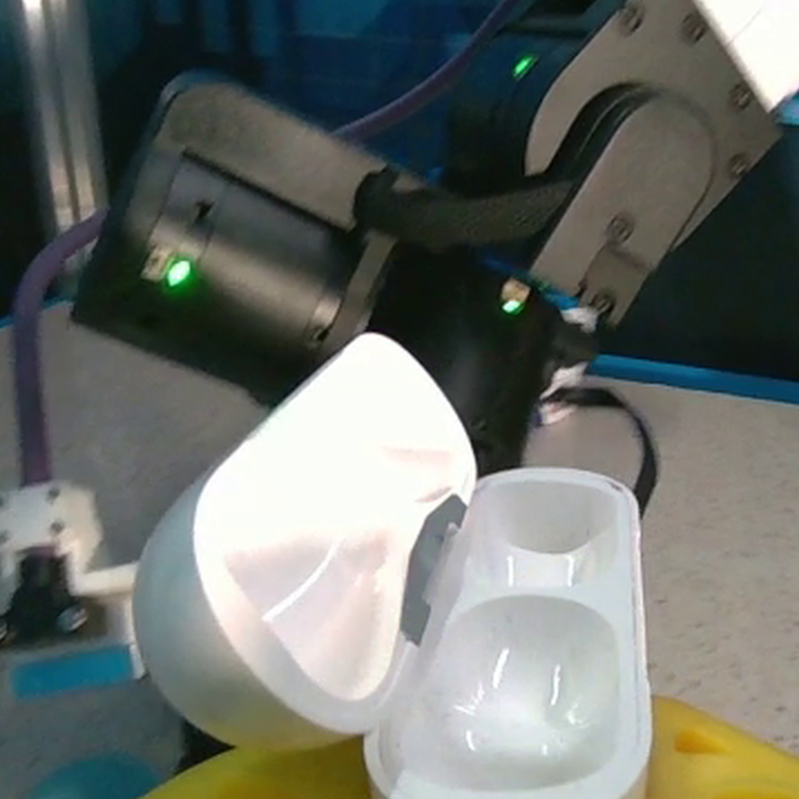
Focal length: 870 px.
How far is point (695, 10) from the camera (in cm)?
20.6
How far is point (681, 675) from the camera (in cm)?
38.2
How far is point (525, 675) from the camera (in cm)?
7.3
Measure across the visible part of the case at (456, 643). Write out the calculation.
Actual size ≈ 4.0 cm
Endpoints: (229, 456), (644, 798)
Apparent size = √((644 − 229)² + (798 − 456)²) = 538 px
